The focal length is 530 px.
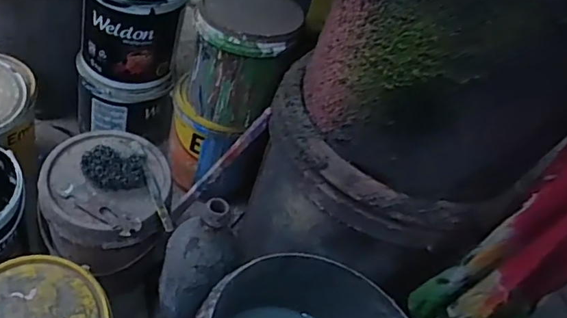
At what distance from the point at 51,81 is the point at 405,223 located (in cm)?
76.1

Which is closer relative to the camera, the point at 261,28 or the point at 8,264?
the point at 8,264

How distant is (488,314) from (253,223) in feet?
1.20

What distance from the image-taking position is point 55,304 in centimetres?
58.2

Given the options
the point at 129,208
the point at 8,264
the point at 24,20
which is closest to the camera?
the point at 8,264

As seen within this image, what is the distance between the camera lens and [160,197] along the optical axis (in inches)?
28.24

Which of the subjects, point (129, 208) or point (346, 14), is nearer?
point (346, 14)

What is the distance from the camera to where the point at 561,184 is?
1.572 ft

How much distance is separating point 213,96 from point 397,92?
366mm

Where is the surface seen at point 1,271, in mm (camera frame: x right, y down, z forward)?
(-343, 141, 589)

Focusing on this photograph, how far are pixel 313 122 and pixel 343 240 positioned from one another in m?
0.16

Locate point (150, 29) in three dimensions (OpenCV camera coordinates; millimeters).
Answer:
(-211, -206, 807)

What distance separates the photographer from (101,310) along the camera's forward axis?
0.60 meters

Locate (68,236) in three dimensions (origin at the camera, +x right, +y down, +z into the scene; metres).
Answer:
(-0.291, 0.107, 0.671)

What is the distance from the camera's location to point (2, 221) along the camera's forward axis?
2.192 ft

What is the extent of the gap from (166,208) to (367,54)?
13.25 inches

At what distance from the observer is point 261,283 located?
2.240ft

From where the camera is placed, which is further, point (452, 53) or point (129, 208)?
point (129, 208)

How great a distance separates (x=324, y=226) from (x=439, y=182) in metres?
0.16

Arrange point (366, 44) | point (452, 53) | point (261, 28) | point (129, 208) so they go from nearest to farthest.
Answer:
point (452, 53)
point (366, 44)
point (129, 208)
point (261, 28)

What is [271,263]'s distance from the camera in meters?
0.67

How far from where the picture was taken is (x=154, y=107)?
96.2 cm

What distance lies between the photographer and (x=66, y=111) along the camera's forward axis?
1044 mm
